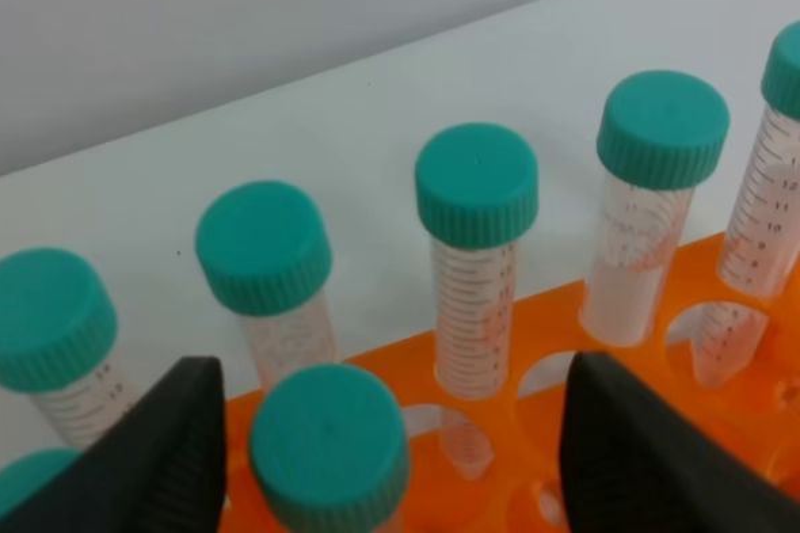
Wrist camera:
Question: Which vertical direction in the frame gets the matt teal cap at pixel (x=38, y=316) over to the test tube rack at pixel (x=768, y=403)?
Answer: down

Question: Which lateral direction decreases the gripper's distance from the test tube rack at pixel (x=768, y=403)?
Answer: right

Question: Toward the matt teal cap at pixel (x=38, y=316): does the test tube rack at pixel (x=768, y=403) go closer to the camera or farther from the camera?
Answer: closer

